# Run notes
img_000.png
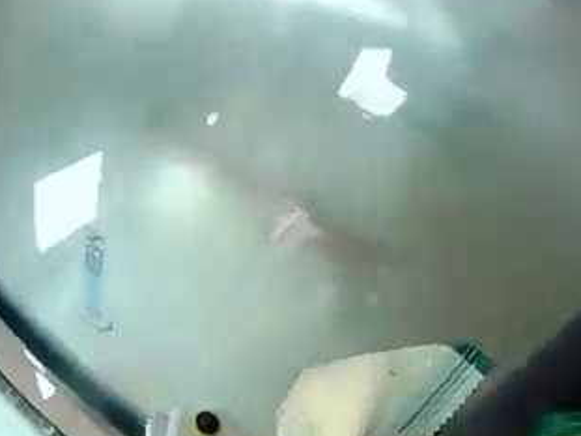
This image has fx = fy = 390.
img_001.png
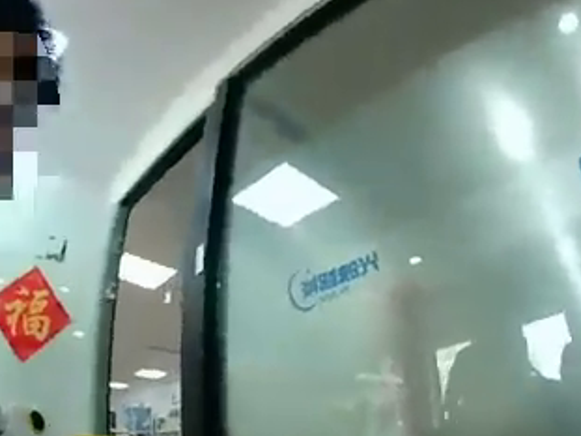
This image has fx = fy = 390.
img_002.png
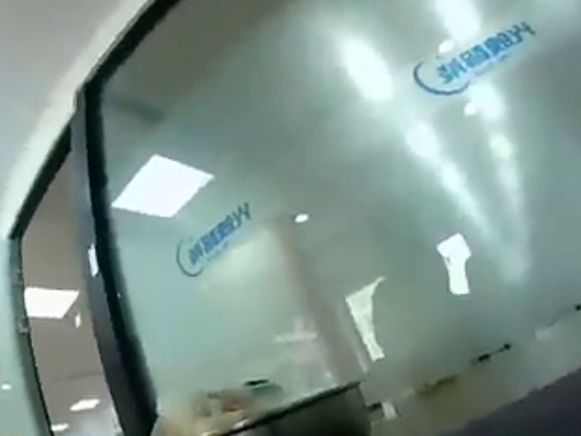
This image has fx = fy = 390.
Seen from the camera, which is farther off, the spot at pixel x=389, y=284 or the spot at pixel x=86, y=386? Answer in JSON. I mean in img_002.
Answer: {"result": "spot at pixel x=86, y=386"}
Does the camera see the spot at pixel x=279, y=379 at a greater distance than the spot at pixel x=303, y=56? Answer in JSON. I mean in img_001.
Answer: {"result": false}
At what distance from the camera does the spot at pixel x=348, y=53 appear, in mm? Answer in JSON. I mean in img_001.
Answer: {"result_mm": 1131}
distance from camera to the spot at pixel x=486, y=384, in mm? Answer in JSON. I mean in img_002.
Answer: {"result_mm": 504}
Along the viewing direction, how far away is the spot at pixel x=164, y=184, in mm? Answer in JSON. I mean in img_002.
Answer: {"result_mm": 1015}
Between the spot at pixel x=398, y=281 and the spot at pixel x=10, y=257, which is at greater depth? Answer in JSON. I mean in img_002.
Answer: {"result": "spot at pixel x=10, y=257"}
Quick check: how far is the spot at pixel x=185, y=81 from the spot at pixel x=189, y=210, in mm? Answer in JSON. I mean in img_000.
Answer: {"result_mm": 147}
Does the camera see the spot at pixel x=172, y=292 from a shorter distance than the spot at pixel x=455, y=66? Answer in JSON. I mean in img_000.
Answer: {"result": false}
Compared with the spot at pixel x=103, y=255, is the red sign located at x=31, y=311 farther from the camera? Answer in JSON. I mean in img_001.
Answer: {"result": false}
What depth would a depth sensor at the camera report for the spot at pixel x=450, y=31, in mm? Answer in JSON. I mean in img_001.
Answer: {"result_mm": 867}
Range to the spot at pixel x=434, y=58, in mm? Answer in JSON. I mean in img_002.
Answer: {"result_mm": 664}
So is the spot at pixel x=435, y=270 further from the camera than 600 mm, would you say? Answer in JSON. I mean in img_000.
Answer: {"result": false}
